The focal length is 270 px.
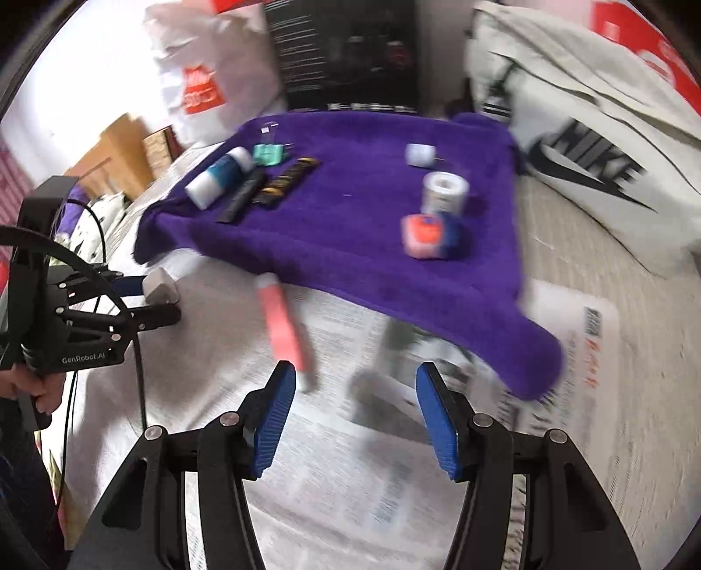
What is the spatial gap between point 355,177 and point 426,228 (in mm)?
109

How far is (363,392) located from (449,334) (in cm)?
5.9

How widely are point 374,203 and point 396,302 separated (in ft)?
0.340

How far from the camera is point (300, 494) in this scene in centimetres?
11.5

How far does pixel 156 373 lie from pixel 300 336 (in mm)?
127

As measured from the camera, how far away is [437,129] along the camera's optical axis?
0.758 ft

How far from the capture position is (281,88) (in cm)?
31.9

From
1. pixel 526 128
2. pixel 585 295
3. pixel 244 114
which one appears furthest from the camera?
pixel 244 114

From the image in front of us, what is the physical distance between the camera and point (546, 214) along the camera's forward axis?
0.197 metres

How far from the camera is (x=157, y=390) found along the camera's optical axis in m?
0.156

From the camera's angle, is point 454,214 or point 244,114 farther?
point 244,114

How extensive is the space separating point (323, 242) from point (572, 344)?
0.193 metres

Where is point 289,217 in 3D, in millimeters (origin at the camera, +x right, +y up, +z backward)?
(-57, 69, -220)

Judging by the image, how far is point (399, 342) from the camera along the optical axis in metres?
0.158

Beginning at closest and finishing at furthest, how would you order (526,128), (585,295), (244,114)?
(585,295)
(526,128)
(244,114)

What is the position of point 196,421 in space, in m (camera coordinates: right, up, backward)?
(-0.105, -0.081, -0.143)

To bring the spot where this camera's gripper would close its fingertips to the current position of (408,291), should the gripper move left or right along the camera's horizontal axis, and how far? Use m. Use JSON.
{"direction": "right", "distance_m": 0.027}

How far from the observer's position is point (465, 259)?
174mm

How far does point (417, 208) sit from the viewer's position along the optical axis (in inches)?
8.09

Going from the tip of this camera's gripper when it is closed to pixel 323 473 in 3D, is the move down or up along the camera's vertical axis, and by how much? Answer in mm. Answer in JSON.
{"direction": "down", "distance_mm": 58}

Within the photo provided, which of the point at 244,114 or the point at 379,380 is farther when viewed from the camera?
the point at 244,114

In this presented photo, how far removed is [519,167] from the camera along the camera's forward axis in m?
0.216

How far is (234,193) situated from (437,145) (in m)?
0.214

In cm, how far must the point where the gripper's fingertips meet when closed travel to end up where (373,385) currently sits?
2.4

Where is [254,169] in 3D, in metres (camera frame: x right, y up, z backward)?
(-0.120, 0.152, -0.276)

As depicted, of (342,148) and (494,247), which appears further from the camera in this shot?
(342,148)

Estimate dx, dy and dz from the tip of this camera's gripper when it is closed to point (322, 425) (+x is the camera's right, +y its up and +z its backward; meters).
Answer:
(-0.020, -0.035, -0.009)
